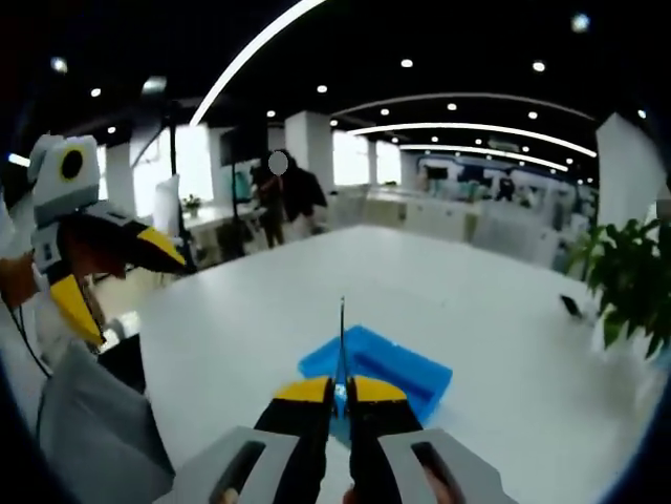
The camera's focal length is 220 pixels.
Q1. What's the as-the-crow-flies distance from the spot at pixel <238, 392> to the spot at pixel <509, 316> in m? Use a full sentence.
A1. distance from the spot at pixel <238, 392> to the spot at pixel <509, 316> is roughly 0.57 metres

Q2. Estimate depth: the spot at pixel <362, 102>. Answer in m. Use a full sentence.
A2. The depth at the spot at pixel <362, 102> is 3.15 metres.

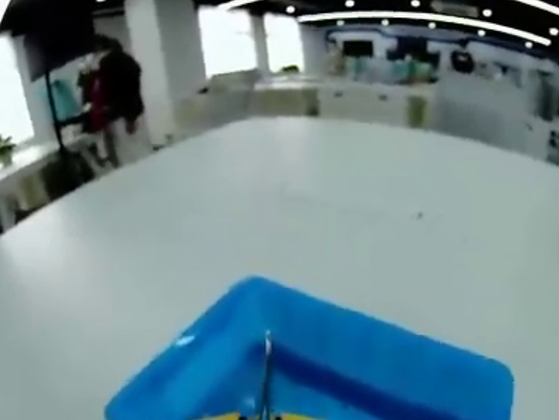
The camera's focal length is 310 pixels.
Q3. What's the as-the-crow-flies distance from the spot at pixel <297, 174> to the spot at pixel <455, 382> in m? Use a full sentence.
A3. distance from the spot at pixel <297, 174> to the spot at pixel <455, 382> is roughly 0.42 metres

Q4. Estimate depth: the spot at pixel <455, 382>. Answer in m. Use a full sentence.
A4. The depth at the spot at pixel <455, 382> is 0.12 metres.

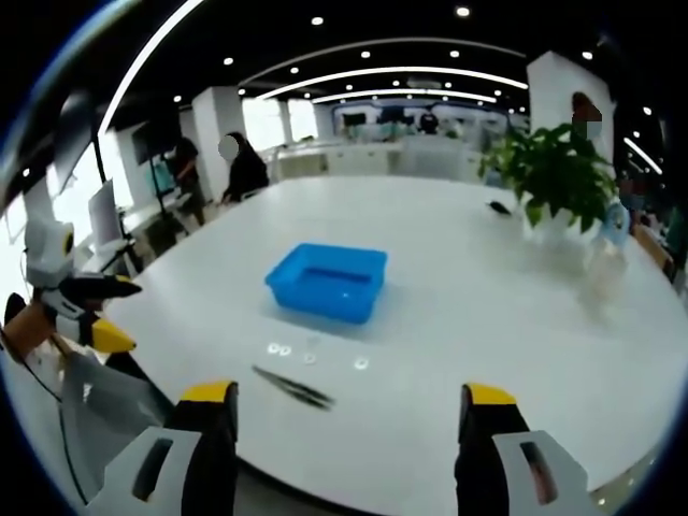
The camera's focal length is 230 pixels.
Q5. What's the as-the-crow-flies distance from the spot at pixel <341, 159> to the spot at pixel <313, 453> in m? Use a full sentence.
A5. distance from the spot at pixel <341, 159> to the spot at pixel <313, 453> is roughly 2.81 metres

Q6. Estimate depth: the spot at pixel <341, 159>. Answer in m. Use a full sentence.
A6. The depth at the spot at pixel <341, 159> is 2.51 metres.

